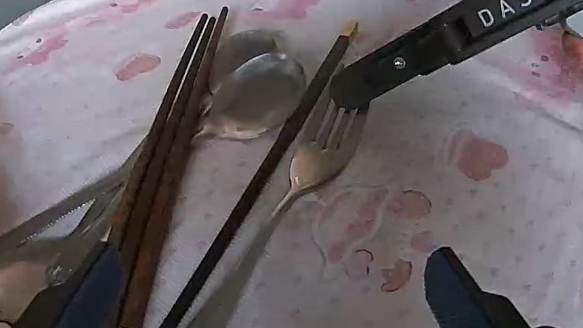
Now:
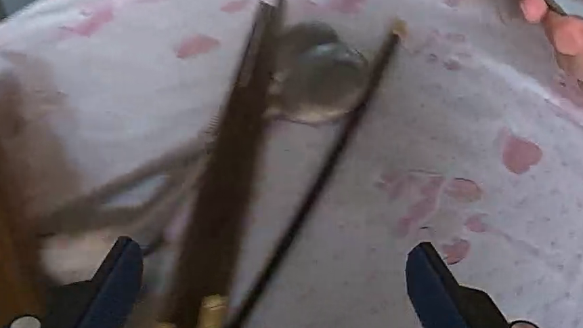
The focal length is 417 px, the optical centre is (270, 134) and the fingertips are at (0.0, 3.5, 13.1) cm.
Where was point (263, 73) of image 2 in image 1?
[199, 90]
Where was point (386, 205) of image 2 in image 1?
[317, 227]
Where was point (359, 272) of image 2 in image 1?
[283, 304]
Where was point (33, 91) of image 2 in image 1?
out of view
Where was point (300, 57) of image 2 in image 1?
[232, 71]
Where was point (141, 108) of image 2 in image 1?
[80, 135]
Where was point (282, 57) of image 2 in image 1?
[217, 73]
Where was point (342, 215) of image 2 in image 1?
[269, 240]
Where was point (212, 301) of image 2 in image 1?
out of view
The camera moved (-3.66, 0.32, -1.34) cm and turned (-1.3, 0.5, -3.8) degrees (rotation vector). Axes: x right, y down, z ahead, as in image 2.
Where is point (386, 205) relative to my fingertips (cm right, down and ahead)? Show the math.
Same point in image 1: (317, 227)
Lens distortion: small
Corrected for the turn = (317, 227) rotated by (1.3, -0.5, 3.8) degrees = (307, 220)
Shift in x = 307 − 386 = -79 px
Pixels from centre = 307 − 270 = 37 px
Depth = (focal length × move right − pixels from centre × move ahead) ÷ shift = (417 × (-3.66) − 37 × (-1.34)) ÷ (-79) = (-1526.22 − (-49.58)) ÷ (-79) = -1476.64 ÷ (-79) = 18.7 cm
Right of the camera ≈ 5.4 cm
Down from the camera ≈ 3.3 cm
Offset = (right, down, depth) − fingertips = (5.4, 3.3, 18.7) − (0.0, 3.5, 13.1) = (5.4, -0.2, 5.6) cm
Between the fingers? no
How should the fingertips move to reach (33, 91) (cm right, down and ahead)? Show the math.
Same point in image 1: out of view, so can't triangulate
Estimated depth ≈ 24.9 cm
Right of the camera ≈ -16.0 cm
Down from the camera ≈ -2.9 cm
Offset = (right, down, depth) − fingertips = (-16.0, -2.9, 24.9) − (0.0, 3.5, 13.1) = (-16.0, -6.4, 11.8) cm
Between the fingers? no
